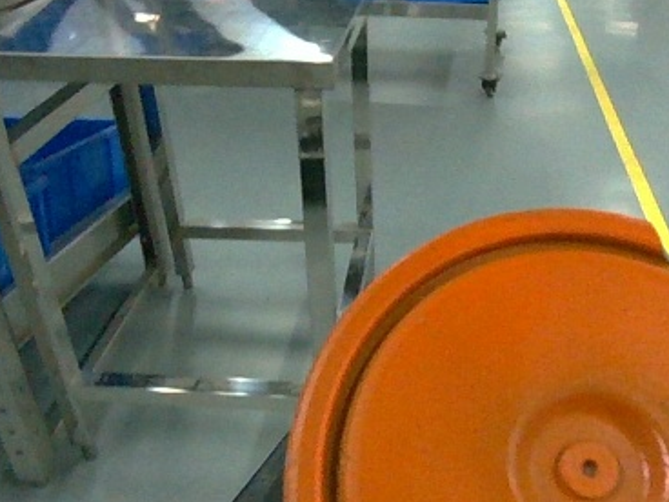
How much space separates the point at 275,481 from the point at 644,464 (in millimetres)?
36

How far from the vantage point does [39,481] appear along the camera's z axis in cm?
137.6

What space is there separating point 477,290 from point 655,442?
22 millimetres

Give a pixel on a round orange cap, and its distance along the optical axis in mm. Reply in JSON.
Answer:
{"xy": [588, 464], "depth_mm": 67}

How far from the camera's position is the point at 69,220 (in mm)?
1672

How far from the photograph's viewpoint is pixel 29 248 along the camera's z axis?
119.1 cm

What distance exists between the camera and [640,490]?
0.066m

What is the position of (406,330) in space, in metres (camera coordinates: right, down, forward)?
(0.007, 0.008, 0.069)

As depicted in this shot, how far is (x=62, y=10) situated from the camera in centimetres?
121.0

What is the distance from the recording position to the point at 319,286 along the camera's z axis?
44.72 inches

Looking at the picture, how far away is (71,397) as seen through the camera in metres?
1.348

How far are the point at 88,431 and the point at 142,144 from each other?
62.7 cm

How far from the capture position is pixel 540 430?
6.8 cm

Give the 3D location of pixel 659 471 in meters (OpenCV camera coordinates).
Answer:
(0.031, 0.021, 0.066)

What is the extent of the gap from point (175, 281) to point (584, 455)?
194.5cm

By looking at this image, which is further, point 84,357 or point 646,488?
point 84,357

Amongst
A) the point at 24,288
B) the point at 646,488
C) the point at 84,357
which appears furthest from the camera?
the point at 84,357

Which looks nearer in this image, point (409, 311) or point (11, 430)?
point (409, 311)
